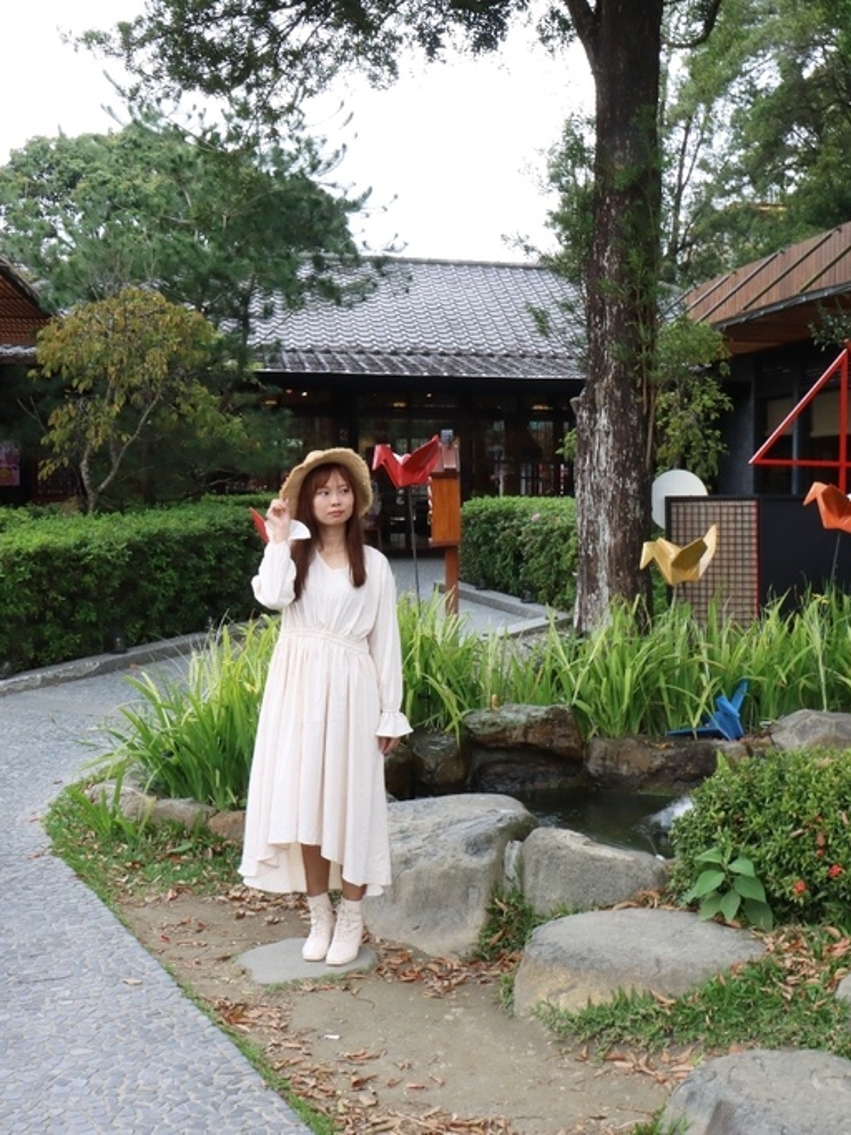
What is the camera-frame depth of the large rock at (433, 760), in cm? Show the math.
Opposite edges: (409, 761), (469, 761)
Physical size parallel to the image plane ≈ 27.5 cm
Size in pixels = 469 − 409 = 60 px
Focal length ≈ 1420 px
Depth = focal length × physical size ÷ size in pixels = 1420 × 27.5 ÷ 60 = 650.8 cm
